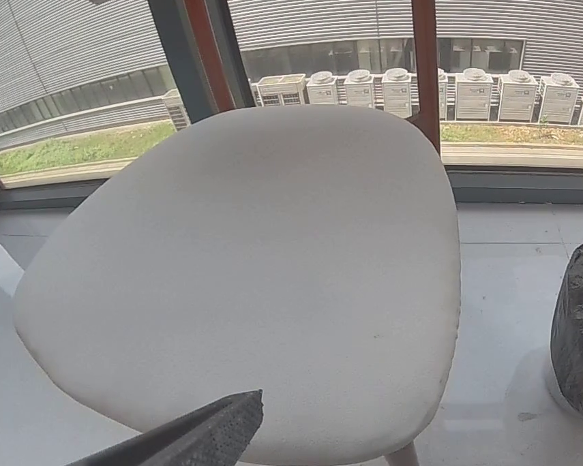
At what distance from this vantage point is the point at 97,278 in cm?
28.8

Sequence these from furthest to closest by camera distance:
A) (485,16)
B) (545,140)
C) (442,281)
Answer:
(545,140)
(485,16)
(442,281)

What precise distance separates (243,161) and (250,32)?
579 mm

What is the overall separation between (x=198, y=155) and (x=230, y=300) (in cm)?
20.8

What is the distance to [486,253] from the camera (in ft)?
2.306

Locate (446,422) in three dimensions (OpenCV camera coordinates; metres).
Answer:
(0.233, 0.316, 0.497)

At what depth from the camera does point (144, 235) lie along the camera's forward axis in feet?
1.016

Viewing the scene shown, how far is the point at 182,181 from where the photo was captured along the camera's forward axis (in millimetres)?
358

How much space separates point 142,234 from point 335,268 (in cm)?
17.9

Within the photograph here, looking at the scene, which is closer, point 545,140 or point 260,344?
point 260,344

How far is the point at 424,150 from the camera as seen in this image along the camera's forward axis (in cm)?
31.5

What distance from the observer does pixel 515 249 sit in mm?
686

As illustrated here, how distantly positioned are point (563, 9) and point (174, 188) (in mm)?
780

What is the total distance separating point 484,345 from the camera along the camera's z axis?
0.566 meters

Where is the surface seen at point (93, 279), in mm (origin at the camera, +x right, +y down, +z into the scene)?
(-163, 37, 288)

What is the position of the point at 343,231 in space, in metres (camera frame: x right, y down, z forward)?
(0.036, -0.001, 0.249)

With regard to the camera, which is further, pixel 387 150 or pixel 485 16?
pixel 485 16

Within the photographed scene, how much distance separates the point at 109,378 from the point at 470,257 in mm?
707

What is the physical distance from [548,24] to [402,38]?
320mm

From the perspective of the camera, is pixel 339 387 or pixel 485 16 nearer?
pixel 339 387

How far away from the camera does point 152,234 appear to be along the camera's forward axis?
30.9 centimetres

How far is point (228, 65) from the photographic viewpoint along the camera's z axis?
814 mm

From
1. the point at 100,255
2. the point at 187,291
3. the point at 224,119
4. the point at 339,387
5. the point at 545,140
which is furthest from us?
the point at 545,140
